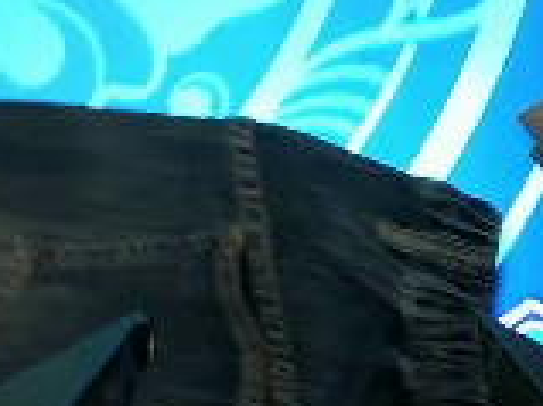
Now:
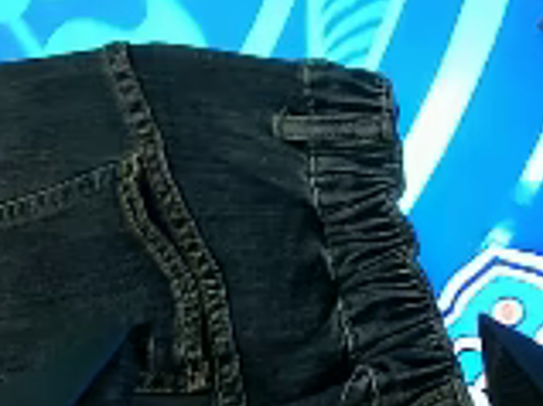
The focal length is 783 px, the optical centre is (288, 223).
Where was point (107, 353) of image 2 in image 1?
on the gripper
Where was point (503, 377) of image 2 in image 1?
on the gripper
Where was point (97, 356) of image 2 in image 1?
on the gripper
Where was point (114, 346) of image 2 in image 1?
on the gripper
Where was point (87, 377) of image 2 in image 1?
on the gripper
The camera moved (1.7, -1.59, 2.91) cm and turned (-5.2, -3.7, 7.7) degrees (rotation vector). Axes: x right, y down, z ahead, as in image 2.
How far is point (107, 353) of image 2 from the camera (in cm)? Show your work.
Match in image 1: it moves with the camera, so can't triangulate
Estimated depth ≈ 14.2 cm
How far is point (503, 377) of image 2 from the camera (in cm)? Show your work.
Match in image 1: it moves with the camera, so can't triangulate
Estimated depth ≈ 14.9 cm
